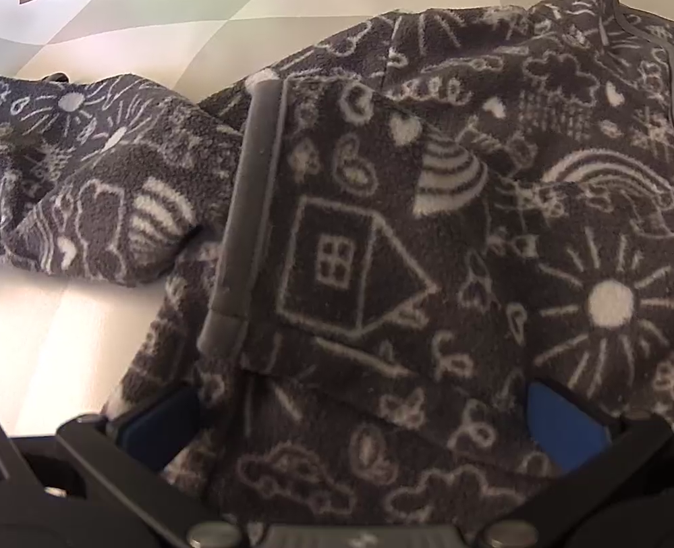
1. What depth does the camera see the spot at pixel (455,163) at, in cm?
15.7 centimeters or so.
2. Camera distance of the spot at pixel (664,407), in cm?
13.0 centimeters from the camera.
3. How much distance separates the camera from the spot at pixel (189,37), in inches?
I'd estimate 11.3 inches.
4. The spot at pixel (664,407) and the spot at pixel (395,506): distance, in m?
roughly 0.090 meters
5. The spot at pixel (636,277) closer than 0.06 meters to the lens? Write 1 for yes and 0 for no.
0
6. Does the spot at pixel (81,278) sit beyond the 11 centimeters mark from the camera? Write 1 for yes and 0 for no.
1
